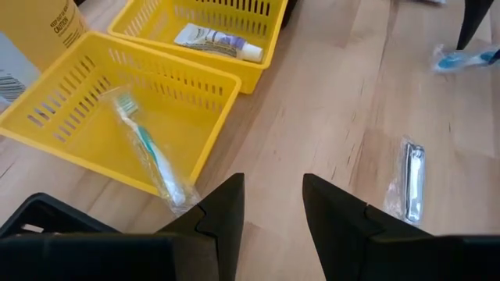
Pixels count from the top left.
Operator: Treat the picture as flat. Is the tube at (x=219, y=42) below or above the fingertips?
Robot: Above
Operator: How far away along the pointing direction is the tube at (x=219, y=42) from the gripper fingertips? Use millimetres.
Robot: 205 mm
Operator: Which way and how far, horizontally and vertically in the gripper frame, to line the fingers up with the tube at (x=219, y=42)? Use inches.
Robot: 1.8 in left, then 2.5 in up
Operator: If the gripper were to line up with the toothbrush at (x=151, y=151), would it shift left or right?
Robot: Left
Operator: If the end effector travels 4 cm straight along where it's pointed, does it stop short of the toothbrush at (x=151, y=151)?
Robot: Yes
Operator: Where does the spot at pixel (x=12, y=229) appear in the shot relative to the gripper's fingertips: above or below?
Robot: Below
